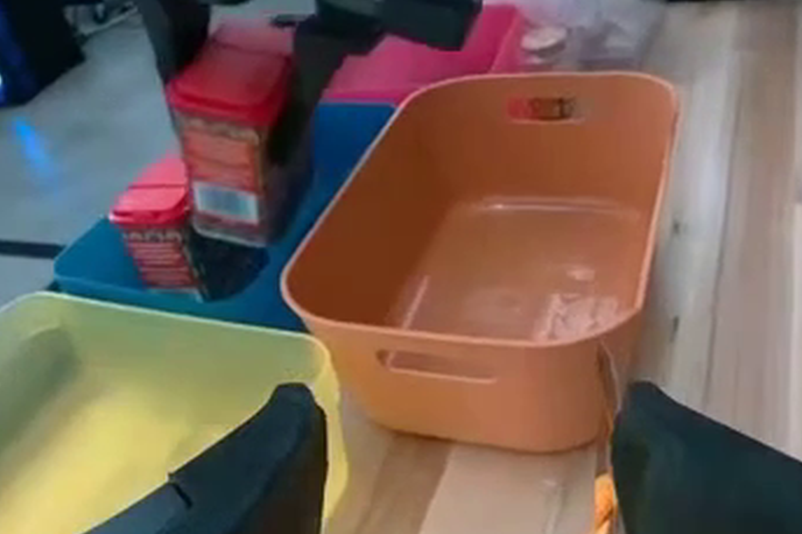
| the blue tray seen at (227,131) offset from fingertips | 0.081 m left; 0.011 m up; 0.219 m forward |
